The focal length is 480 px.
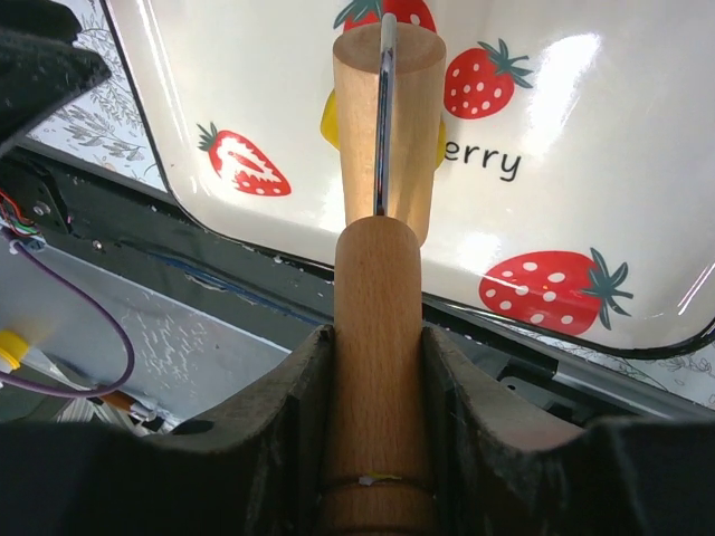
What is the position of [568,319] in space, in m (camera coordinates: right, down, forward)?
(0.130, 0.032, 0.291)

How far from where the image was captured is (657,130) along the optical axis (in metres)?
0.20

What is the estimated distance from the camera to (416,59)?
6.47 inches

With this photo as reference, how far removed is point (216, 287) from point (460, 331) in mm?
221

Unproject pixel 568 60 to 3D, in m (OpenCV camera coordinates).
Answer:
(0.090, -0.088, 0.201)

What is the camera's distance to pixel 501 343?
34.5 cm

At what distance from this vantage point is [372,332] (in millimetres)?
134

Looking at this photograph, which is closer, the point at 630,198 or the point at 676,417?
the point at 630,198

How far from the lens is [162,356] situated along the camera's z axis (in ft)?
1.99

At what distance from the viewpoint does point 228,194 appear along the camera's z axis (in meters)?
0.35

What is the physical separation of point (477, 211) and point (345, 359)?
167 millimetres

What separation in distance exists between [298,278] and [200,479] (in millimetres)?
342

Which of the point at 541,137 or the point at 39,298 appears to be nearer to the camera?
the point at 541,137

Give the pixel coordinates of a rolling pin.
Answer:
(389,123)

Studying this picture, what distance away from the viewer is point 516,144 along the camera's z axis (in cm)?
23.6

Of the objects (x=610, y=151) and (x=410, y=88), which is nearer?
(x=410, y=88)

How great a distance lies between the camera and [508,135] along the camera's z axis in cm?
23.5

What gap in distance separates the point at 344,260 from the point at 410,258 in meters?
0.02
